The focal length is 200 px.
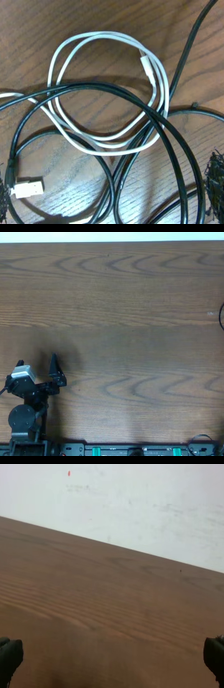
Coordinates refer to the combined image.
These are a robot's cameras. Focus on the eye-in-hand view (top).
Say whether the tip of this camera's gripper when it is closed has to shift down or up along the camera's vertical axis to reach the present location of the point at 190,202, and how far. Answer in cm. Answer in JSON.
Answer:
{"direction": "down", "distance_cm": 5.1}

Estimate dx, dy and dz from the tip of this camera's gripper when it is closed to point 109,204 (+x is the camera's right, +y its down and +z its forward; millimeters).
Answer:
(4, 52, 93)

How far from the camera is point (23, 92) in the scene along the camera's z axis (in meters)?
0.18

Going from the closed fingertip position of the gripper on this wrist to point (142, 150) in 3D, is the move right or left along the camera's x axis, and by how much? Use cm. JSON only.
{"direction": "right", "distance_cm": 3.5}

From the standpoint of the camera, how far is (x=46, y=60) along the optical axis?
181 millimetres

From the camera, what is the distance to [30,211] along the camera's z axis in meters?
0.19

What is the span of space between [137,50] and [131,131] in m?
0.07

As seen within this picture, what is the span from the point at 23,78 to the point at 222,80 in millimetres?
182

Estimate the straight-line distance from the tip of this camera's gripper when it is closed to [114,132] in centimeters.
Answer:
9.5

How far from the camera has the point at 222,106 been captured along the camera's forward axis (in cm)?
19.1

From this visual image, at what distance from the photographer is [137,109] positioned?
0.614ft

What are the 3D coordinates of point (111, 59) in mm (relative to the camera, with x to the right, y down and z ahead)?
(-1, -48, 184)

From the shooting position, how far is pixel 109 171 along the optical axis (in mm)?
187

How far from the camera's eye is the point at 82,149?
0.18 meters

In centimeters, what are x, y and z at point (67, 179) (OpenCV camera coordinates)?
(-4.2, 6.4, 19.0)

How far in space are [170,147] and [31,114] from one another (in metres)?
0.13

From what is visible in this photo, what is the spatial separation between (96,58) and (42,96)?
0.203ft

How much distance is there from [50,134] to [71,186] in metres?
0.05

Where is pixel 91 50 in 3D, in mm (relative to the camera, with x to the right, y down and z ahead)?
(-19, -56, 183)

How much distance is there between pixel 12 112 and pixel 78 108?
0.06m

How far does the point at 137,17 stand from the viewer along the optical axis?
184mm

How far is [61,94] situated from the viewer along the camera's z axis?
180mm
